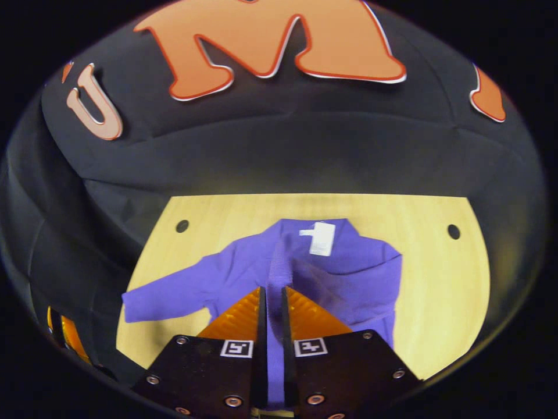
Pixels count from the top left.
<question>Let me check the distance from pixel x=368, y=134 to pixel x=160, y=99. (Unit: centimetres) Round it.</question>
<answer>39 centimetres</answer>
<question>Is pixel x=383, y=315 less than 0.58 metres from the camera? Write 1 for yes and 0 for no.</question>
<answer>1</answer>
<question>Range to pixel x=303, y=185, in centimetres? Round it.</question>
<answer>52 centimetres</answer>
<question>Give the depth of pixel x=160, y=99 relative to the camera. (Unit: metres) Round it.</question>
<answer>0.24 metres</answer>
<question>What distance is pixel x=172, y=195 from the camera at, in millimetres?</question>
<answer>663 millimetres</answer>
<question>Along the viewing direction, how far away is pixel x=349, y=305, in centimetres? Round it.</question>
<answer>32 centimetres</answer>
